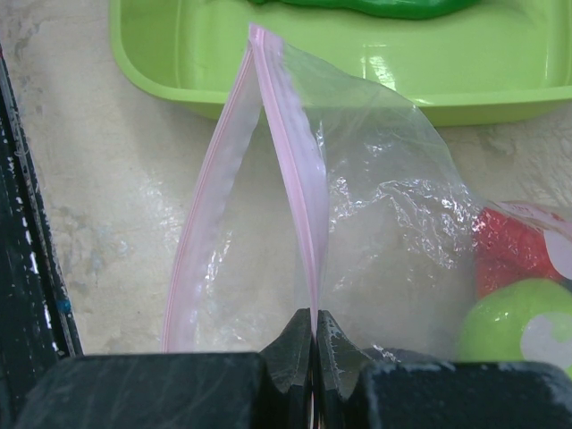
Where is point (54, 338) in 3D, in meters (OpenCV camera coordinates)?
(-0.175, 0.095, 0.309)

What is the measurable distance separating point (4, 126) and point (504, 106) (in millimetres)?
405

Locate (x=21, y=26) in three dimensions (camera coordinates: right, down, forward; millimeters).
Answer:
(-250, -179, 392)

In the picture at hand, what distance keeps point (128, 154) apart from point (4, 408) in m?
0.211

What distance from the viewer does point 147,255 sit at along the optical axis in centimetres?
31.6

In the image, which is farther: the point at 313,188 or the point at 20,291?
the point at 20,291

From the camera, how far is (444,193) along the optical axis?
8.58 inches

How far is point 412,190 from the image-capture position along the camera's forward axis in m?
0.213

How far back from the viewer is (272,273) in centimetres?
29.6

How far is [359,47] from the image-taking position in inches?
12.83

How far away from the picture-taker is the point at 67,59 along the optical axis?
37.4cm

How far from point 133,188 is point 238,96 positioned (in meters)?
0.202

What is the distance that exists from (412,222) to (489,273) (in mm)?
50

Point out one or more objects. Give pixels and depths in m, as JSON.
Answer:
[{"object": "red pepper", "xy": [507, 251], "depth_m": 0.196}]

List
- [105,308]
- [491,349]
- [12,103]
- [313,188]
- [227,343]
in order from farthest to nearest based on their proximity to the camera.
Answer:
[12,103] > [105,308] > [227,343] > [491,349] > [313,188]

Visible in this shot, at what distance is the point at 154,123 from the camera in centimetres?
34.3

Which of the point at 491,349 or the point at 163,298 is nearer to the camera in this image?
the point at 491,349

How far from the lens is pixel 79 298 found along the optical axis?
316 millimetres
